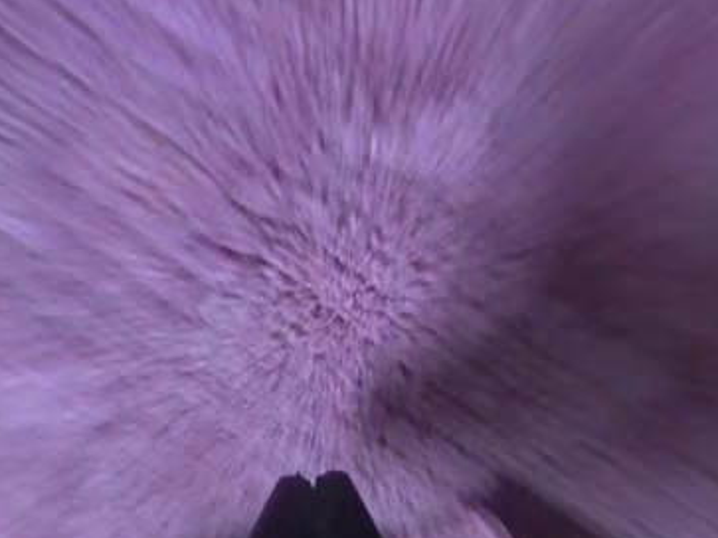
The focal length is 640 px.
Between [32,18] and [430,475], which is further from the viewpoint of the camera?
[430,475]

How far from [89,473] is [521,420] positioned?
0.076 meters

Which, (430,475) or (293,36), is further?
(430,475)

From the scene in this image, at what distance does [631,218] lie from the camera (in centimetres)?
9.0

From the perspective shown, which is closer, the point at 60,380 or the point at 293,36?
the point at 293,36

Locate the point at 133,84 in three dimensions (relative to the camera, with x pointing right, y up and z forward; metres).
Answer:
(-0.031, 0.026, 0.087)

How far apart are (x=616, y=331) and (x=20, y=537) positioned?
114 mm

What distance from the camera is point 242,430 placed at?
0.106 metres

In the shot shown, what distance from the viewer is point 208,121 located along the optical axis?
8.9 centimetres

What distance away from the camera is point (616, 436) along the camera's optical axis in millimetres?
101

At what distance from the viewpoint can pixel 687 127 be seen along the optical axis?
0.085m

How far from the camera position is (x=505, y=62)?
0.084 metres

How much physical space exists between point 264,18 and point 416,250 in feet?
0.124

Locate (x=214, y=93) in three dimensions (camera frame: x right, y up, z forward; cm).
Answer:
(-2.0, 2.4, 8.7)

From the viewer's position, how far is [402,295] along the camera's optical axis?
0.315 ft

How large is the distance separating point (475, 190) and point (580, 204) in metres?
0.014

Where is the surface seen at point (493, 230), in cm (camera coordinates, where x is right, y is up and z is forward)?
(1.9, 0.5, 9.2)

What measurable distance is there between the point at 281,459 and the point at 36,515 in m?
0.051

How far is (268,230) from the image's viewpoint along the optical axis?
93mm

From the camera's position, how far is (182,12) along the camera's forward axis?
0.084m

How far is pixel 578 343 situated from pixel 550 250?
15mm
